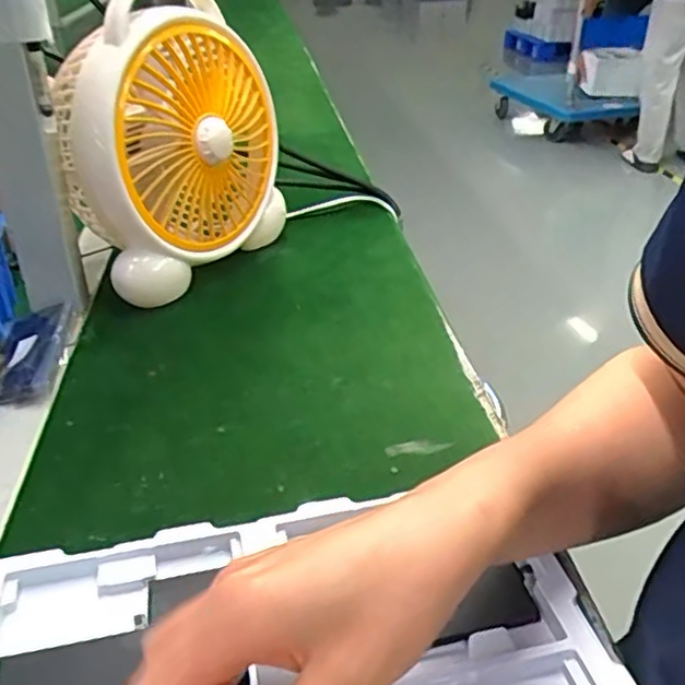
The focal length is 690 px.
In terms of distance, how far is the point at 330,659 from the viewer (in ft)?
0.738

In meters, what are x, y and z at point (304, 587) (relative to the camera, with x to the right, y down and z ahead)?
(-0.013, 0.080, 0.230)

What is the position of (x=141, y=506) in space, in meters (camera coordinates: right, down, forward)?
(-0.115, 0.094, 0.400)

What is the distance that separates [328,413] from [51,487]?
176 millimetres

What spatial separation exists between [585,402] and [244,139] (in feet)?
1.354

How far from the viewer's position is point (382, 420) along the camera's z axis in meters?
0.459

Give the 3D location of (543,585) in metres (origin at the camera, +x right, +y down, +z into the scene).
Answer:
(0.094, 0.113, 0.330)

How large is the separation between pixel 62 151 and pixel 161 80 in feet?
0.321

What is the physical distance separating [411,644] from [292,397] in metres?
0.263

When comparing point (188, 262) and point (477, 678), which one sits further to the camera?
point (188, 262)

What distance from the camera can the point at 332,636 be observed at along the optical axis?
226 millimetres

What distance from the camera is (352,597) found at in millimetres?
229

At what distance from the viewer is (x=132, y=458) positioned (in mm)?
435

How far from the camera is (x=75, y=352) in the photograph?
53.4 cm

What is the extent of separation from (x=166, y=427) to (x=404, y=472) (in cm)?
16.1

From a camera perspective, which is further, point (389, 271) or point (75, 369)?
point (389, 271)

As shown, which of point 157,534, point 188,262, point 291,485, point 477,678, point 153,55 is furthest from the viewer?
point 188,262

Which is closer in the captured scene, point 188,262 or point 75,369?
point 75,369

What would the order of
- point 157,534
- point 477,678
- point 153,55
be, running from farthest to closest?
1. point 153,55
2. point 157,534
3. point 477,678

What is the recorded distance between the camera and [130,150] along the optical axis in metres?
0.542

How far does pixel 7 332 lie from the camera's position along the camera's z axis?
1.870ft

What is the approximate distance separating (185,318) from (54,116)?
185 mm

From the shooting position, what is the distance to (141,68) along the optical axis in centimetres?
54.0
